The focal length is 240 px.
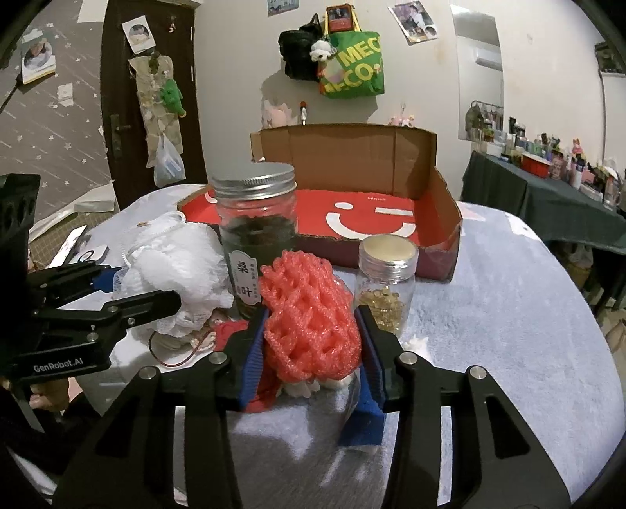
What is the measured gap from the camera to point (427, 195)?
399 millimetres

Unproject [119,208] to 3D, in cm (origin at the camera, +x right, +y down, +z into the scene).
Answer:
(-106.9, -23.3, 102.4)

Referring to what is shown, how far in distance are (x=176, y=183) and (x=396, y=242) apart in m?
1.580

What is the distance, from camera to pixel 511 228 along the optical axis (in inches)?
12.72

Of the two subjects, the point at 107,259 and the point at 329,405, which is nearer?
the point at 329,405

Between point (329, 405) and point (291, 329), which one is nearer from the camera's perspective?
point (291, 329)

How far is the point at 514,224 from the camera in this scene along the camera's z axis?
34.0 cm

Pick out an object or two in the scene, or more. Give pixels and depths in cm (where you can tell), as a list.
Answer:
- cardboard box (352, 188): 47.3 cm
- small jar (387, 286): 14.7 cm
- pink net (309, 313)
- open red box (391, 223): 34.8 cm
- tall jar (256, 239): 15.0 cm

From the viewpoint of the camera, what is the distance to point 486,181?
89.2cm

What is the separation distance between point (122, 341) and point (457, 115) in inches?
61.23

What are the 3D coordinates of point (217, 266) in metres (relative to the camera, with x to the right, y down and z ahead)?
(-0.067, 0.012, 0.165)

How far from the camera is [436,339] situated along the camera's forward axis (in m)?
0.168

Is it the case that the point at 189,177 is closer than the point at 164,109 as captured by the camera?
No

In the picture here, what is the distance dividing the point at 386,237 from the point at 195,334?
0.166 meters

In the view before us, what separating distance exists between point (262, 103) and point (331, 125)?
1.199m

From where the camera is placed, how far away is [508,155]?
86.3 centimetres

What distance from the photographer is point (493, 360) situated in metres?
0.138

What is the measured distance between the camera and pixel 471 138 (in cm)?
104.5
